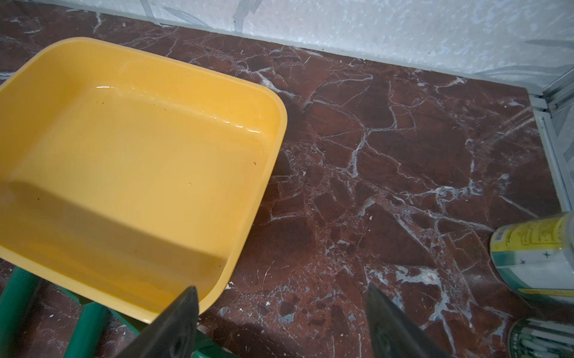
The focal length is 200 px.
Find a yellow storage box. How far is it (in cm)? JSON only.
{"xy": [124, 155], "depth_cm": 29.0}
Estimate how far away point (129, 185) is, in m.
0.27
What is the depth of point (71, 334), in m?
0.22
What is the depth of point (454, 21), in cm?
32.8
